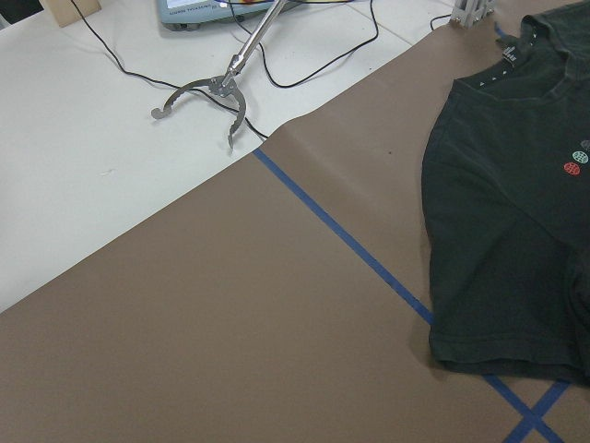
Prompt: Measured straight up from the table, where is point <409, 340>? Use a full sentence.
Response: Point <409, 340> is 0.0 cm above the table.

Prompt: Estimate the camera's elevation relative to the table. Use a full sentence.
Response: The camera is 41.1 cm above the table.

